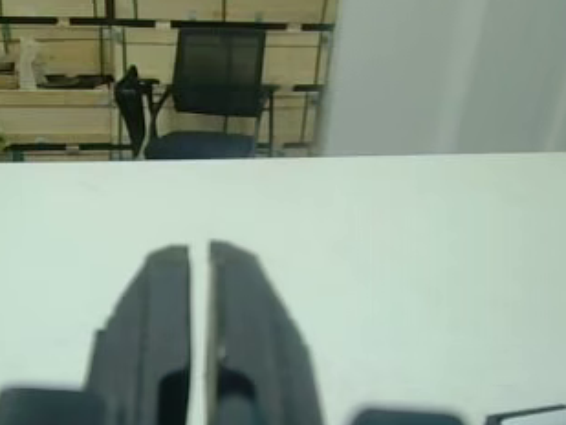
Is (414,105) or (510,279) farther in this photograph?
(414,105)

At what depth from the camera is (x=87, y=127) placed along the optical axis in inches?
100.66

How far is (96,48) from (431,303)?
266.5 centimetres

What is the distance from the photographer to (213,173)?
648 millimetres

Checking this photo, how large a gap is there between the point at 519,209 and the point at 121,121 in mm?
2290

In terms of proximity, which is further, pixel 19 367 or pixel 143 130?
pixel 143 130

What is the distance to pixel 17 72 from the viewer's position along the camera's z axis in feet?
8.502

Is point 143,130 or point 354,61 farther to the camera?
point 354,61

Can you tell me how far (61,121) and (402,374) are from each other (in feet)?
8.375

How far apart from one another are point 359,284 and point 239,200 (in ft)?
0.668

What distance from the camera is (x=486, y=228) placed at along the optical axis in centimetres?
50.8

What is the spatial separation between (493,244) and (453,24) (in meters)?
2.485

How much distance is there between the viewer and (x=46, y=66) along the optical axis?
264.8 cm

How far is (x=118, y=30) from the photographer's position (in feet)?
8.737

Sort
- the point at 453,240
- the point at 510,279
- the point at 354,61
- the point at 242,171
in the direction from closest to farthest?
the point at 510,279 → the point at 453,240 → the point at 242,171 → the point at 354,61

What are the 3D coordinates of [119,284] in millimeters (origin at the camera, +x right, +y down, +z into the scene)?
(-108, 47, 347)

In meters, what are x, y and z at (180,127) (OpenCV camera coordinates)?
(-0.487, -0.403, 2.611)

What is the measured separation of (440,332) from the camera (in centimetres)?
32.2

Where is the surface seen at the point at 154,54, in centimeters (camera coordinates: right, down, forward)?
(-63.1, -77.2, 273.3)

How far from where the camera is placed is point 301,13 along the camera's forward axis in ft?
9.267

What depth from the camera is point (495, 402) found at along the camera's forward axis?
26.2cm

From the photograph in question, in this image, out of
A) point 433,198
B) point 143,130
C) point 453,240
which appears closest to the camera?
point 453,240

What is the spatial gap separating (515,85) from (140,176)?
101.24 inches
